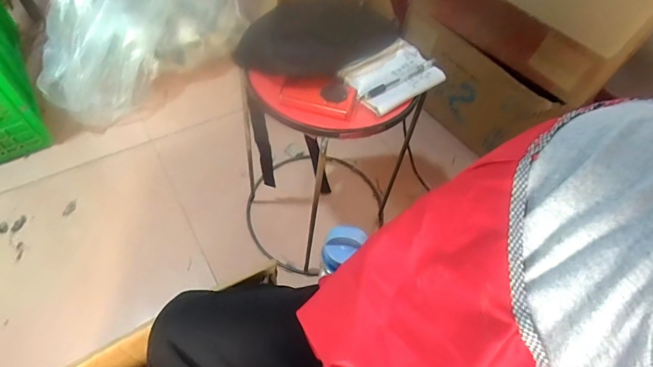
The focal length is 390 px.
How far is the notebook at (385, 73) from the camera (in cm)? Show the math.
Endpoints: (360, 101), (432, 60)
Real size: about 13.1 cm
Size in pixels = sqrt((432 - 360)^2 + (101 - 60)^2) = 83 px
Depth = focal length * real size / size in pixels = 390 * 13.1 / 83 = 61.6 cm
